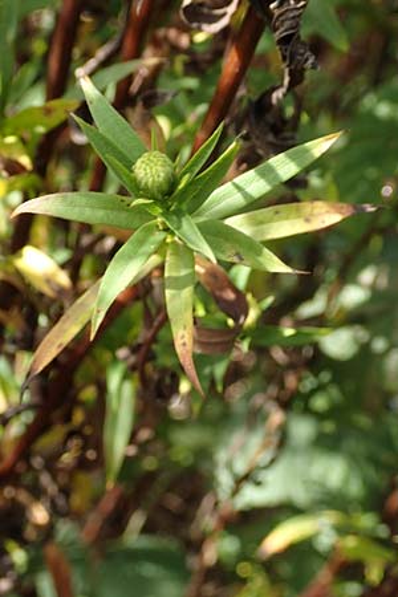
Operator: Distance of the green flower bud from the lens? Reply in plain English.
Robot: Around 47 centimeters.
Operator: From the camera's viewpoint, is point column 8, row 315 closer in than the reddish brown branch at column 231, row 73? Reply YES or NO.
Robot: NO
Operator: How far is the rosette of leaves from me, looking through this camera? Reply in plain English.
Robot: About 47 centimeters.
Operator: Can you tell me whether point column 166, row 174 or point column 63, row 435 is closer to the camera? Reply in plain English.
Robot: Point column 166, row 174 is closest.
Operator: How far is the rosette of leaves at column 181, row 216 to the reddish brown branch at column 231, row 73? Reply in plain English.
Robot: Straight line: 7 centimeters.
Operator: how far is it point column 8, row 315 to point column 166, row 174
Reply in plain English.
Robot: Estimated: 16 centimeters.
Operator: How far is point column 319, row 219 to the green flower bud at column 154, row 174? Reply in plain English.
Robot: Looks like 6 centimeters.
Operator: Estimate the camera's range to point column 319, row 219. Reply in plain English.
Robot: 49 centimeters or so.
